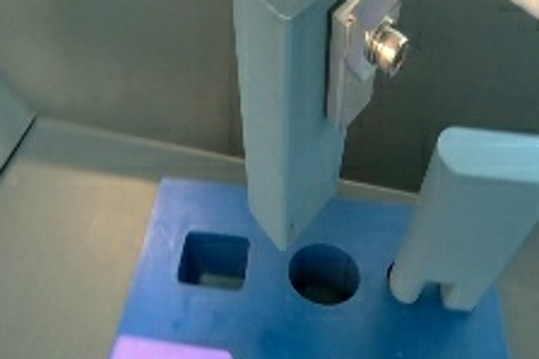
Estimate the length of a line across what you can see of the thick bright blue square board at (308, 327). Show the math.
True size ≈ 22.7 cm
Opposite edges: (126, 307), (506, 349)
Size in the image = sqrt((506 - 126)^2 + (349 - 307)^2) = 382 px
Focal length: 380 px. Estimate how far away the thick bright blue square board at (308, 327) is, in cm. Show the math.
Distance = focal length * true size / size in the image = 380 * 22.7 / 382 = 22.6 cm
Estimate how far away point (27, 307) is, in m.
0.273
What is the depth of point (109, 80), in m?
0.329
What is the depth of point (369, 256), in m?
0.246
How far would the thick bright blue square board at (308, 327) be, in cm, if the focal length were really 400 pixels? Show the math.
Distance = focal length * true size / size in the image = 400 * 22.7 / 382 = 23.8 cm
